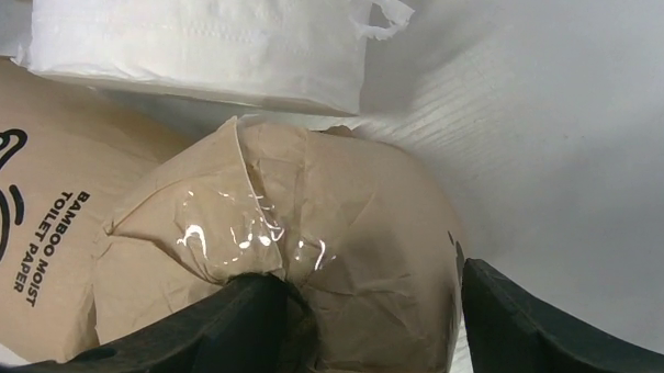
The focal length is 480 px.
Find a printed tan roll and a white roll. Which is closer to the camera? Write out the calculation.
Printed tan roll: pixel (35, 150), depth ≈ 16.1 cm
White roll: pixel (226, 22), depth ≈ 12.7 cm
Compare the depths: 12.7 < 16.1
Closer: white roll
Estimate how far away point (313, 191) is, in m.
0.107
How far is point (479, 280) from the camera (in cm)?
12.2
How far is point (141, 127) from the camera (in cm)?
18.3
